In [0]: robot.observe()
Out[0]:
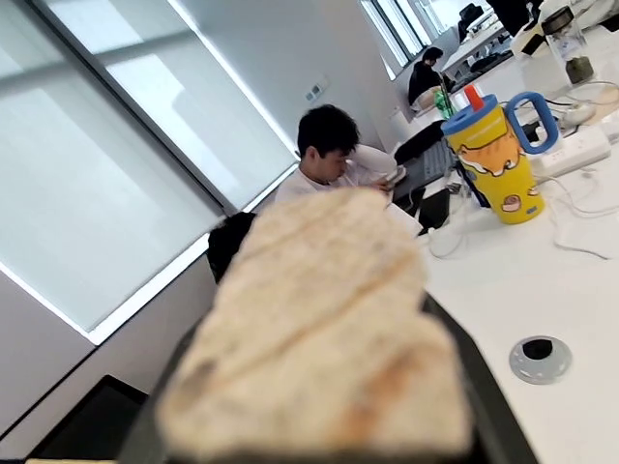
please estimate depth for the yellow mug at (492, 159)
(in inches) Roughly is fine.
17in.

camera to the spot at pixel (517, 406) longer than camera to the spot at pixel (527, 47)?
No.

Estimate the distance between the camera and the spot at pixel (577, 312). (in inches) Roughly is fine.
13in.

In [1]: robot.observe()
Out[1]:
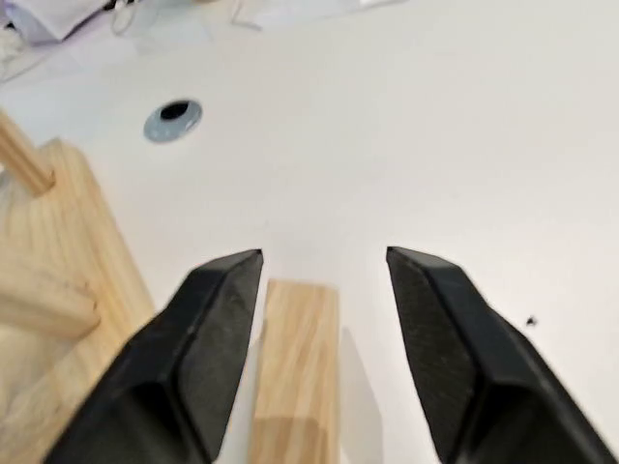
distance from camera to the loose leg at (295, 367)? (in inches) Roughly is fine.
5in.

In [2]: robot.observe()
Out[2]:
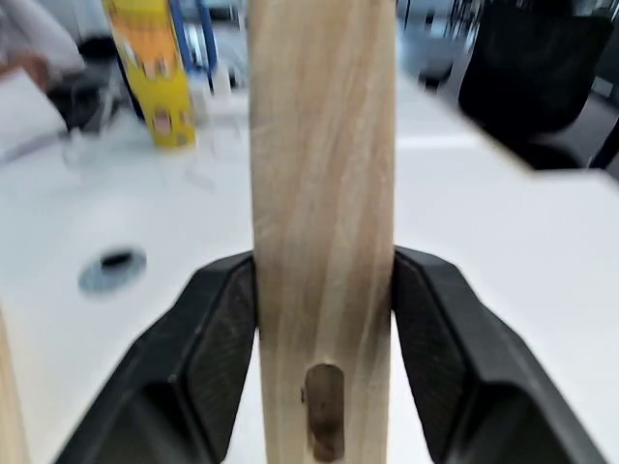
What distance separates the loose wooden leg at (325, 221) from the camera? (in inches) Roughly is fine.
3in.

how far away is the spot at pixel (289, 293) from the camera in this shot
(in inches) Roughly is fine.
3in.

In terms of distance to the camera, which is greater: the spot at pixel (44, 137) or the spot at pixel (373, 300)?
The spot at pixel (44, 137).

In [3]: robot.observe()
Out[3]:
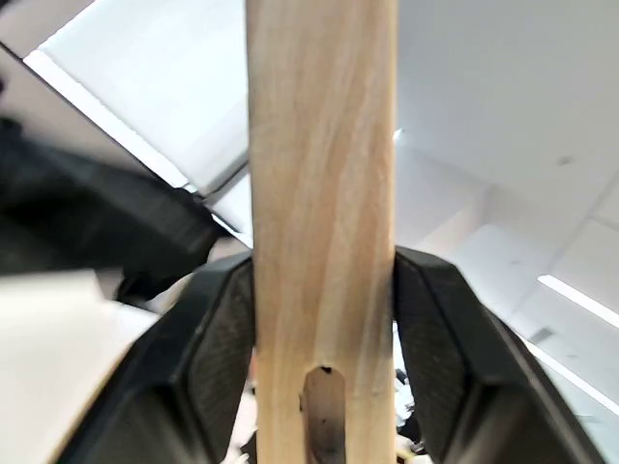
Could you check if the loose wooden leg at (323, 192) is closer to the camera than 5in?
Yes.

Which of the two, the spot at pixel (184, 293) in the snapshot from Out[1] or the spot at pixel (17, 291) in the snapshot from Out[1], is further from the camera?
The spot at pixel (17, 291) in the snapshot from Out[1].

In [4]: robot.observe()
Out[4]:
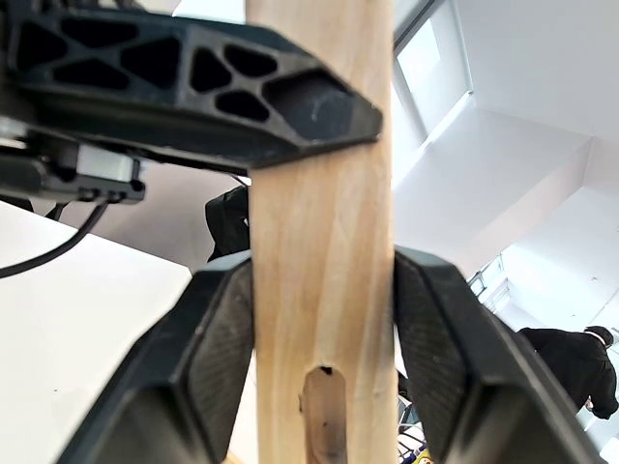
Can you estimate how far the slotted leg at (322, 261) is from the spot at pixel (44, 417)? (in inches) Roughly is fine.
16in.

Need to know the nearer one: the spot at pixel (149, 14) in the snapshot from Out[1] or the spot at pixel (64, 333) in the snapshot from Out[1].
The spot at pixel (64, 333) in the snapshot from Out[1].

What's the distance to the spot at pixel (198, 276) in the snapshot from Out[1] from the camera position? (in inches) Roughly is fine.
3in.

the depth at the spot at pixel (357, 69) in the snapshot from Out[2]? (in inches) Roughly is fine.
3in.

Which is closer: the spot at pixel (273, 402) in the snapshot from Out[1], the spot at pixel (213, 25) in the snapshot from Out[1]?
The spot at pixel (273, 402) in the snapshot from Out[1].

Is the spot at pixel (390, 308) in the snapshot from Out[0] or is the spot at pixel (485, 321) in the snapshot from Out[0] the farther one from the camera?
The spot at pixel (485, 321) in the snapshot from Out[0].

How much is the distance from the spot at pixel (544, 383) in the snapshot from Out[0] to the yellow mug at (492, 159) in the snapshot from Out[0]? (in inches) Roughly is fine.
12in.

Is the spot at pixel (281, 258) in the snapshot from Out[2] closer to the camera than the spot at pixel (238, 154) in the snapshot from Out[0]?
Yes.

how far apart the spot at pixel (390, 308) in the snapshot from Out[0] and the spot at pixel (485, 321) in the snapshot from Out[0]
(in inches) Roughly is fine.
16in.

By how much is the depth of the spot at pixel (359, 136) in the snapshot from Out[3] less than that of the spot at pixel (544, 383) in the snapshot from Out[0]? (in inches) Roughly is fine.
8in.

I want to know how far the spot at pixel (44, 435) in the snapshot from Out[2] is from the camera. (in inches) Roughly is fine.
7in.

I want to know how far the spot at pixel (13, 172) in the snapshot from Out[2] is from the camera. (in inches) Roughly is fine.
18in.

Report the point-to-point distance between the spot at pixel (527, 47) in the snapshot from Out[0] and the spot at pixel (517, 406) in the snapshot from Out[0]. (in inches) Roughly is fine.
59in.

